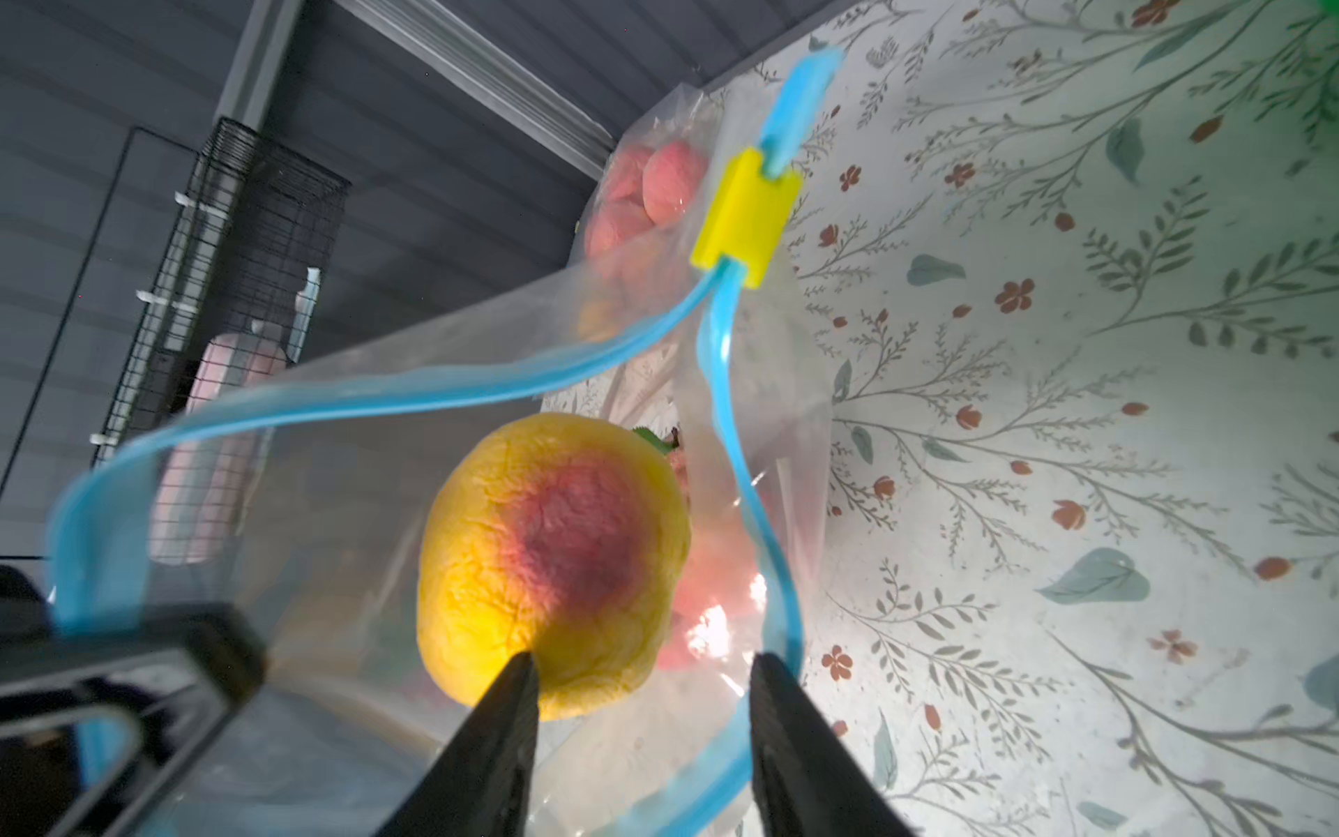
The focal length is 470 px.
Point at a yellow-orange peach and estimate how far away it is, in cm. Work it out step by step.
Pixel: (558, 559)
Edges: (422, 540), (675, 591)
Size in the image = sqrt((675 - 422)^2 + (591 - 540)^2) = 258 px
Actual size ≈ 5.9 cm
Depth = focal length * actual size / size in the image = 470 * 5.9 / 258 = 10.7 cm
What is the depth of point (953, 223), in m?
0.264
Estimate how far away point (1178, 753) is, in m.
0.162
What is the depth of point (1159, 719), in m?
0.167
